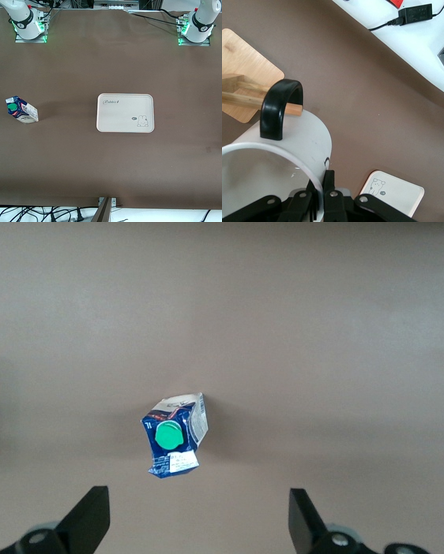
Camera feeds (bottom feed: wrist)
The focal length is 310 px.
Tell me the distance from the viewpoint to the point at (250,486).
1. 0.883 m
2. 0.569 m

2. 0.569 m

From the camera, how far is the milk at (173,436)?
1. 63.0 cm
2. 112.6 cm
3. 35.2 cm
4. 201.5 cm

3. 35.2 cm

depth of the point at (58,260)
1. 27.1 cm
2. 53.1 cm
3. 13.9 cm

2. 53.1 cm

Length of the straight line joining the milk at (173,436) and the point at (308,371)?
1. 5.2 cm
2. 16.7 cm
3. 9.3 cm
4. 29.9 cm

4. 29.9 cm

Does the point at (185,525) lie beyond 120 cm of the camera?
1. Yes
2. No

2. No

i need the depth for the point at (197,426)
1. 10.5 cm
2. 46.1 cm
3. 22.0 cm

2. 46.1 cm

